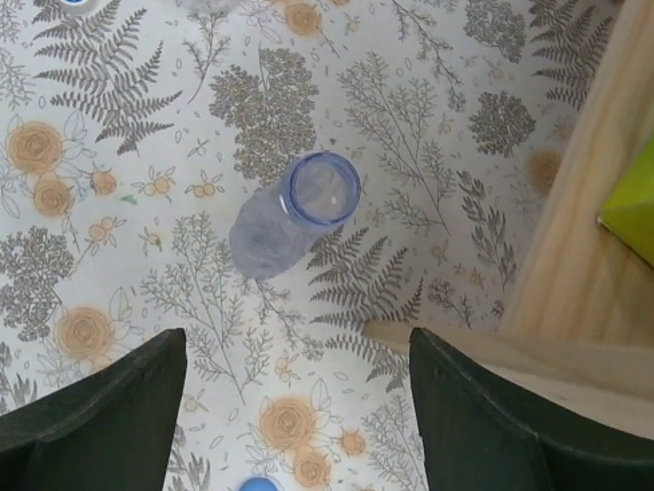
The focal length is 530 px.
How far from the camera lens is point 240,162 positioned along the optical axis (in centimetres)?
42.4

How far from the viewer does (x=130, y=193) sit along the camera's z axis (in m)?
0.404

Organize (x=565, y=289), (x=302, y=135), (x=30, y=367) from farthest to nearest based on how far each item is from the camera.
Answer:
1. (x=302, y=135)
2. (x=30, y=367)
3. (x=565, y=289)

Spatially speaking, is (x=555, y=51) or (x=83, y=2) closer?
(x=83, y=2)

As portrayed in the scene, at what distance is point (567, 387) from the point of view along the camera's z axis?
18.2cm

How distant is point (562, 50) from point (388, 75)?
170 millimetres

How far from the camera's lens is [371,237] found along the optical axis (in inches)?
17.31

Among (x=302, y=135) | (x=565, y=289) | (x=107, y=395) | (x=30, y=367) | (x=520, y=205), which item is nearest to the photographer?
(x=107, y=395)

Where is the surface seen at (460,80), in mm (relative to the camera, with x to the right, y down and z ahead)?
(116, -143, 472)

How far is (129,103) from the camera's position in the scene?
411 mm

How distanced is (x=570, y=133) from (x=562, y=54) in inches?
2.88

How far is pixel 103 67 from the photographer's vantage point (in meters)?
0.410

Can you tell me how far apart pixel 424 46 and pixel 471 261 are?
0.191 m

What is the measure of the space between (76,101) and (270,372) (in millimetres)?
260

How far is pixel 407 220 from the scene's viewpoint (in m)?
0.448

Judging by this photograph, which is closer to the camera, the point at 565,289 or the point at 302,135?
the point at 565,289

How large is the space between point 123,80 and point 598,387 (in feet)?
1.275

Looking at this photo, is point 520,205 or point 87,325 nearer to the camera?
point 87,325

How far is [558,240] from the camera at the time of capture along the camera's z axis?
234 mm

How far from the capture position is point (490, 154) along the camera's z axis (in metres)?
0.470

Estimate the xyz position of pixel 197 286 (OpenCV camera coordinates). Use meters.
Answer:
(-0.102, 0.033, 0.407)

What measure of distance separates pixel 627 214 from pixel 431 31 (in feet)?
1.004

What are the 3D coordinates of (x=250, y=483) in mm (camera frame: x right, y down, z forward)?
(-59, 186, 397)
